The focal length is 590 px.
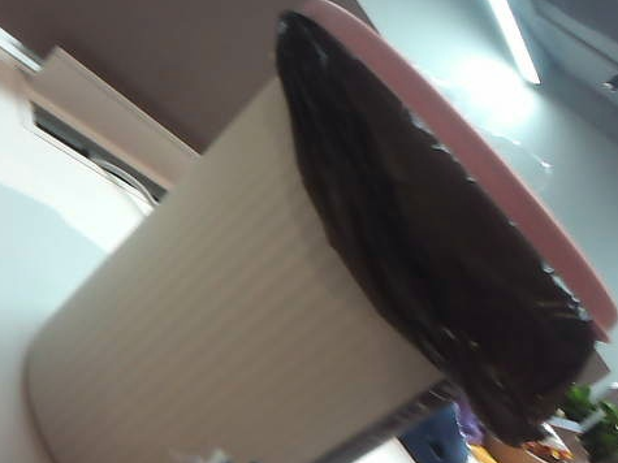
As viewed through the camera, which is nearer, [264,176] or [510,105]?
[264,176]

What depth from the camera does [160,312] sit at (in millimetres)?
297

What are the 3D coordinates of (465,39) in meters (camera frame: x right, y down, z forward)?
(1.563, -1.922, 6.044)

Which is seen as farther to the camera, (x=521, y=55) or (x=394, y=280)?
(x=521, y=55)

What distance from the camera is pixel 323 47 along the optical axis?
267 millimetres

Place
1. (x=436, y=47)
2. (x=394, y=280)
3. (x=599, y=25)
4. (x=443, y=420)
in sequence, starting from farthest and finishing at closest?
(x=436, y=47)
(x=599, y=25)
(x=443, y=420)
(x=394, y=280)

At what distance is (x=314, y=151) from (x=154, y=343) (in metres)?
0.129

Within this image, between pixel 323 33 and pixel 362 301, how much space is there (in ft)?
0.404

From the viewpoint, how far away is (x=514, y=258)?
0.243 metres

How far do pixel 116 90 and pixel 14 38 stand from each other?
0.407 feet

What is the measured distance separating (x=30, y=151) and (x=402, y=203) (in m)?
0.437

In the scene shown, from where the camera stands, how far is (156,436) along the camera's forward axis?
0.297 meters

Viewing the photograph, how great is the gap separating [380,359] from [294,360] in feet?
0.132

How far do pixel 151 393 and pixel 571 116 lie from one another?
6255 mm

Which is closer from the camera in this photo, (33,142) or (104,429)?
(104,429)

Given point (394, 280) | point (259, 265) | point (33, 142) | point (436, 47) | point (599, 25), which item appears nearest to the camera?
point (394, 280)

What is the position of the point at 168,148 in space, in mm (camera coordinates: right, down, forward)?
(-188, -111, 790)

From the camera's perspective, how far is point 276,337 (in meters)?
0.275

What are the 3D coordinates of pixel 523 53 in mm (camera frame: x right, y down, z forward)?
(2181, -1804, 6147)

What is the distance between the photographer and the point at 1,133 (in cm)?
53.7

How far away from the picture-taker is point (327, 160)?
0.827 ft

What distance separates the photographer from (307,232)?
26.5cm

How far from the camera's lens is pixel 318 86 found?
0.258 m
